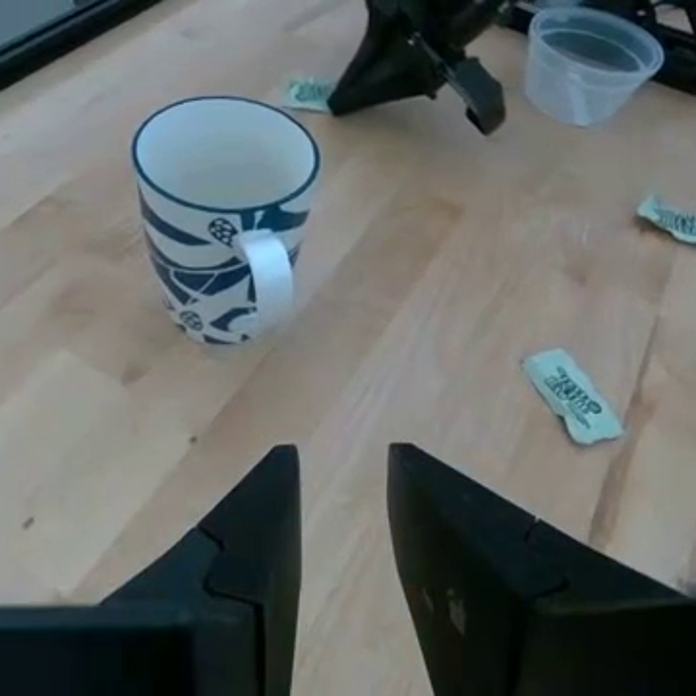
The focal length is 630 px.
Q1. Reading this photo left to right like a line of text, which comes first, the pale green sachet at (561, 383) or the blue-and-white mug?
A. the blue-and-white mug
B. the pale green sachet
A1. A

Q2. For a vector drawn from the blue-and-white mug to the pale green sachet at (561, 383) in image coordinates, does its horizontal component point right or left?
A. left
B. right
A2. B

